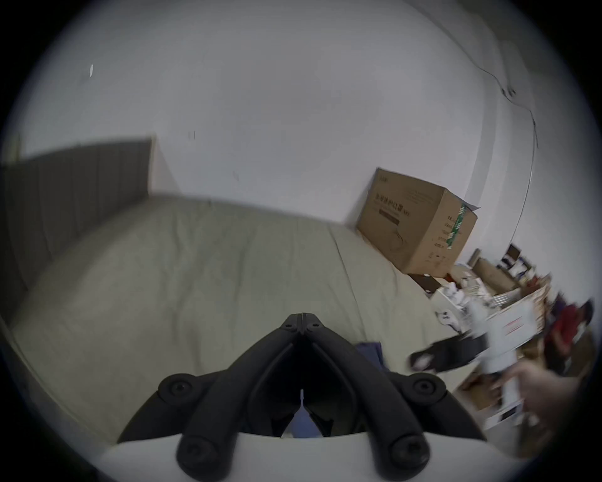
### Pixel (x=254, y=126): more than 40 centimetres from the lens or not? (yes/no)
yes

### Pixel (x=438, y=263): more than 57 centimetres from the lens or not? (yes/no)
yes

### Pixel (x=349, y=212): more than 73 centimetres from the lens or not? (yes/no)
yes

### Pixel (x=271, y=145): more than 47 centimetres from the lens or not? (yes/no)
yes

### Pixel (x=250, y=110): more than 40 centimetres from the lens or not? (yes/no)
yes

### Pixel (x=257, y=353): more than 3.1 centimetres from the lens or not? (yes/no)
yes

